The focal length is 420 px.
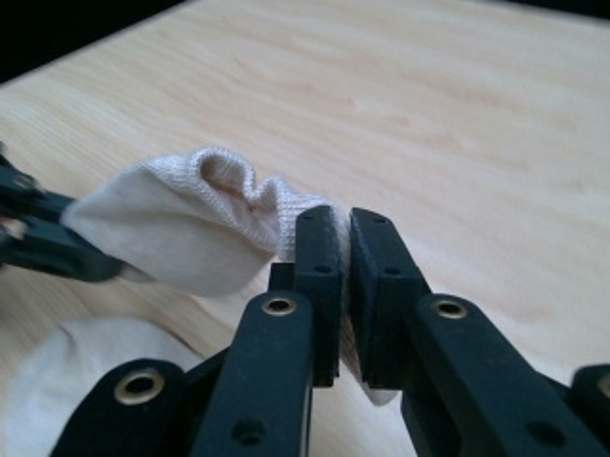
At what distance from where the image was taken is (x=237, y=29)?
429 mm

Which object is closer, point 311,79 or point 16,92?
point 311,79

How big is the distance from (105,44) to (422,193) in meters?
0.38

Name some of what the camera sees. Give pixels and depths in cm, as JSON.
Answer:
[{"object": "ribbed cuff", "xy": [227, 204], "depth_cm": 12.2}]

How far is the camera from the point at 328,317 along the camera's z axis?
7.7 cm

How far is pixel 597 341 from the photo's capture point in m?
0.18

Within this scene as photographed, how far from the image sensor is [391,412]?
168 millimetres

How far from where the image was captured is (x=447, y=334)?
63 mm

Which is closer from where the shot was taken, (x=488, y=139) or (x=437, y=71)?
(x=488, y=139)

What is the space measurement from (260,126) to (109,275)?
0.17 metres

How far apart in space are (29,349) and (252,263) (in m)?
0.13

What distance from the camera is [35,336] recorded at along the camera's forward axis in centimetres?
20.5

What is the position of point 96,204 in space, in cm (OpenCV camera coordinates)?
(-7.7, -0.9, 15.2)

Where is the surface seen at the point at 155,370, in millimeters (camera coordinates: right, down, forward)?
(-22, 21, 61)

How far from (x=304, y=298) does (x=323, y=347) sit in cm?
1.2

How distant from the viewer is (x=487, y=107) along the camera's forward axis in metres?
0.30

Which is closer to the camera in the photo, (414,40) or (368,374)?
(368,374)

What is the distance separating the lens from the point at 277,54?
386mm
